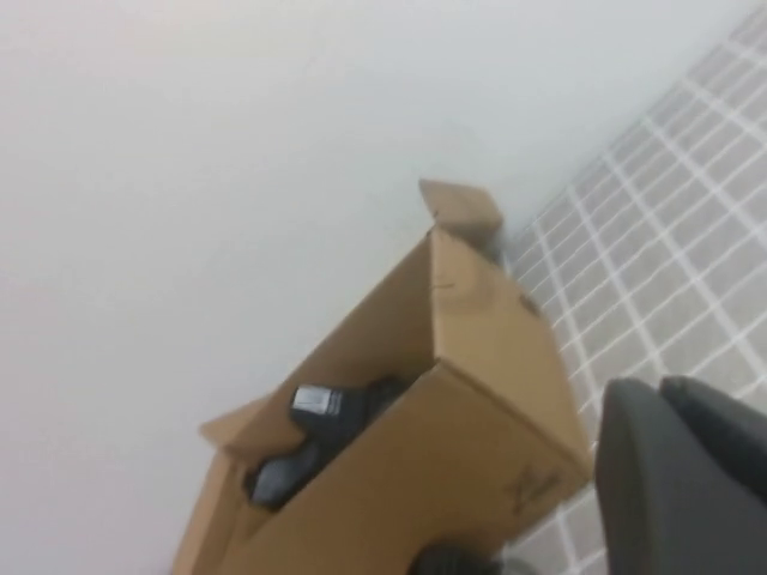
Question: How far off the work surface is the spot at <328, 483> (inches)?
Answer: 4.5 inches

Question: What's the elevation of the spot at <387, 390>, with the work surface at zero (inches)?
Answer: 2.6 inches

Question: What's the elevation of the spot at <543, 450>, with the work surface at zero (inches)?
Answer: 1.5 inches

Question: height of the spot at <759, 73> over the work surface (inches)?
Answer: 0.0 inches

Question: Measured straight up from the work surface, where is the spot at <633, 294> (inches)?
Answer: 0.0 inches

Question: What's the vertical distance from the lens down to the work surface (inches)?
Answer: 11.1 inches

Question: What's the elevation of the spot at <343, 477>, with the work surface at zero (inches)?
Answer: 4.3 inches

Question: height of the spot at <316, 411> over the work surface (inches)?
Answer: 4.0 inches

